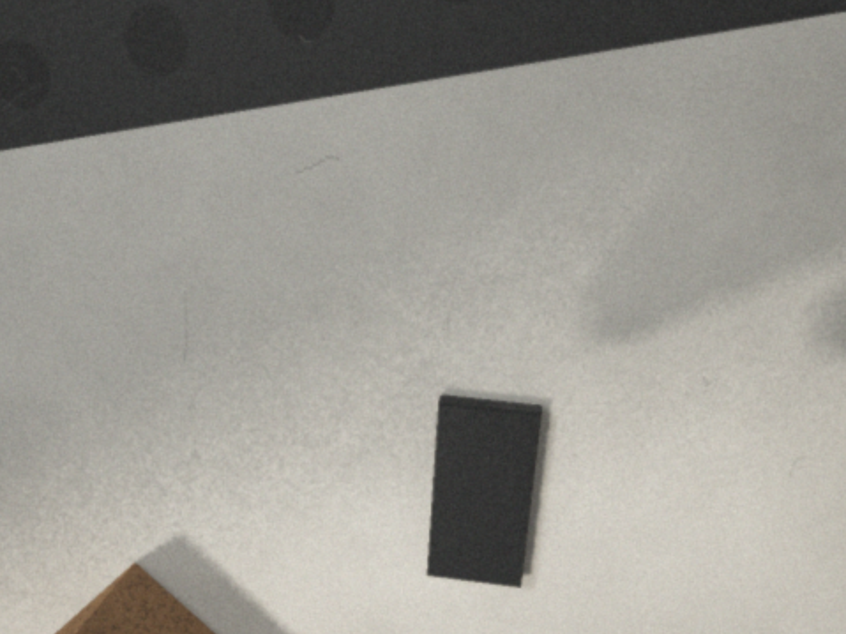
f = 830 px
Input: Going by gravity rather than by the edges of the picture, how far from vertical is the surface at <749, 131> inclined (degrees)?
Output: 90 degrees
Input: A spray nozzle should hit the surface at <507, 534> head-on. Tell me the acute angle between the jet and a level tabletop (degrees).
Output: 90 degrees
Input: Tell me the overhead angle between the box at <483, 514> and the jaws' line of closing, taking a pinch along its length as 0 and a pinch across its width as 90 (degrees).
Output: 84 degrees
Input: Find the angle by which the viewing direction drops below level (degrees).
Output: 71 degrees
